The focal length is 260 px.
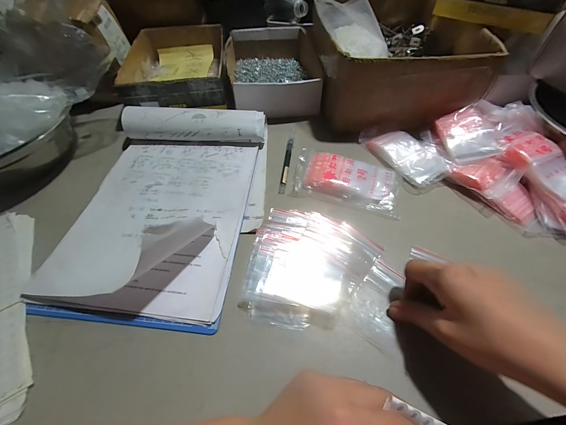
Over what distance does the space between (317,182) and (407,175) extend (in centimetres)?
13.5

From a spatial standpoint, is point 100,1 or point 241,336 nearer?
point 241,336

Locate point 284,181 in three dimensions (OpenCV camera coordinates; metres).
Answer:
(0.002, -0.046, 0.382)

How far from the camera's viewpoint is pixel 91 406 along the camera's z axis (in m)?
0.231

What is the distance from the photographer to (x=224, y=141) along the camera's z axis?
0.413 m

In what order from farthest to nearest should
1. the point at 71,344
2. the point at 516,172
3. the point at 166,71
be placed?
the point at 166,71
the point at 516,172
the point at 71,344

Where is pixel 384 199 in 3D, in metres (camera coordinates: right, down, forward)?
(0.137, -0.018, 0.348)

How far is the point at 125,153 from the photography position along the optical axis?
1.396 feet

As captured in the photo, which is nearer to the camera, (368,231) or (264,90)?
(368,231)

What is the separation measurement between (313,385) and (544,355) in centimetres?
15.1

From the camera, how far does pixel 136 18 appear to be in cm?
58.5

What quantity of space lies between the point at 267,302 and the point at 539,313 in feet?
0.745

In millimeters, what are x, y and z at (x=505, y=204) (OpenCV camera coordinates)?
(296, -11, 342)

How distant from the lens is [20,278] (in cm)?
29.9

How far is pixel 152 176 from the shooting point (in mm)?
390

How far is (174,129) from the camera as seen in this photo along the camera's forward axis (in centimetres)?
40.7

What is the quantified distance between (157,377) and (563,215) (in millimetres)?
495

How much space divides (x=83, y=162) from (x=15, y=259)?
183mm

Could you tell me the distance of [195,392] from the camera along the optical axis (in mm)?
236

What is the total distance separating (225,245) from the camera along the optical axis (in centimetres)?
31.4

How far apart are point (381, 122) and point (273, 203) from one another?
235 millimetres

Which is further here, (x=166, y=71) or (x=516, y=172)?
(x=166, y=71)

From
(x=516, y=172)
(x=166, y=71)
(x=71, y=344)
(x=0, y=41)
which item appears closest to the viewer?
(x=71, y=344)
